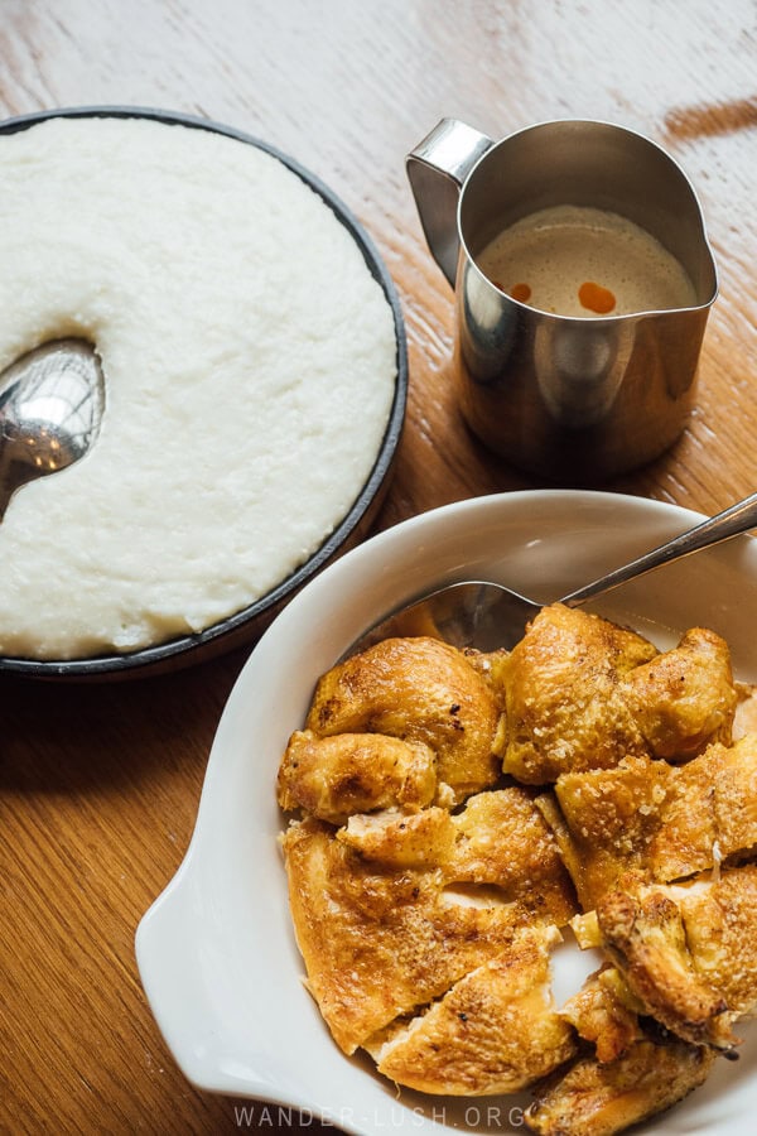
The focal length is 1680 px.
Planning a pinch grasp on the pitcher handle at (443, 184): how wide is it?
=> 0.016 metres
Measure the foam on sauce at (586, 264) for me, longest side.
=> 0.067 metres
Any idea how wide the fried chicken piece at (380, 932) is?
=> 0.055 metres
